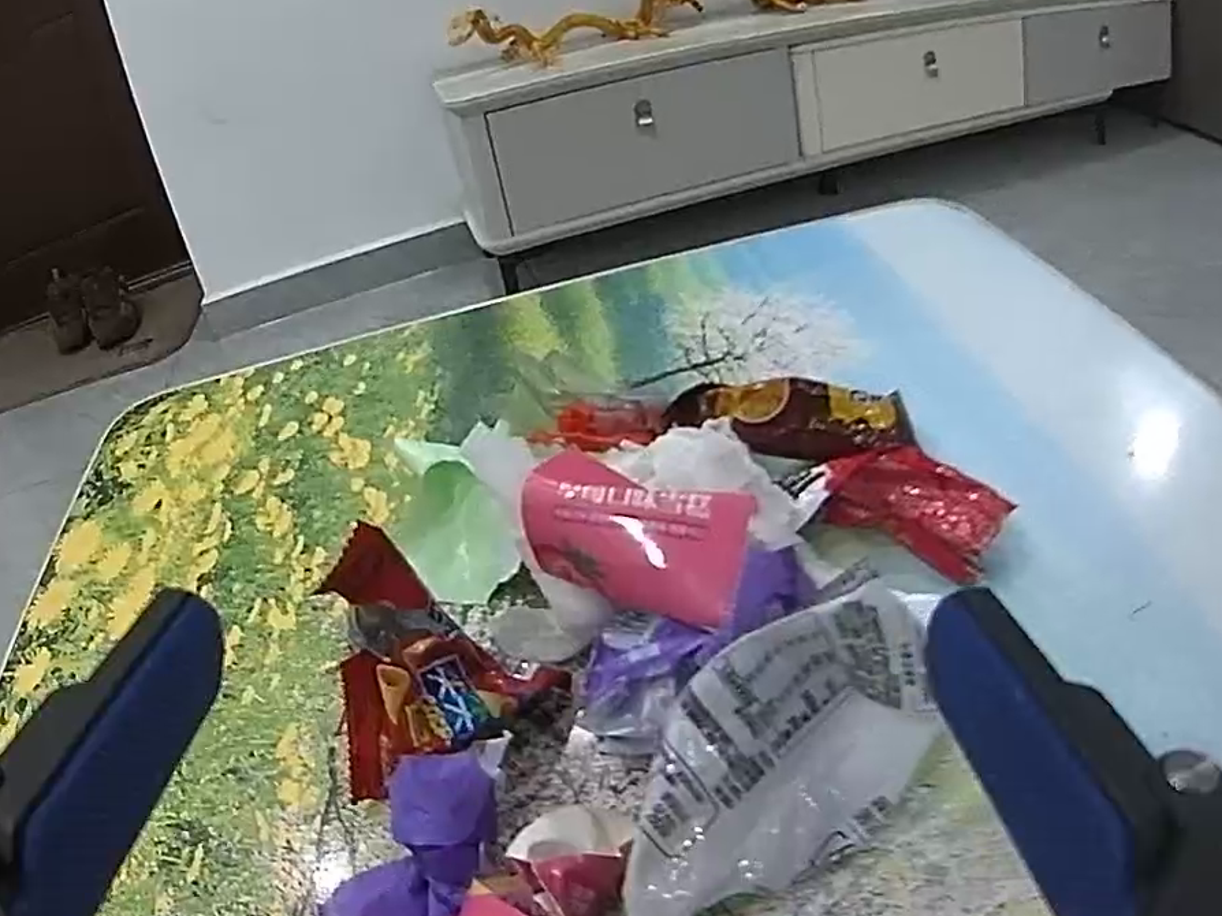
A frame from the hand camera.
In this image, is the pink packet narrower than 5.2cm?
yes

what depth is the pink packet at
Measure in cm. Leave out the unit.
25.3

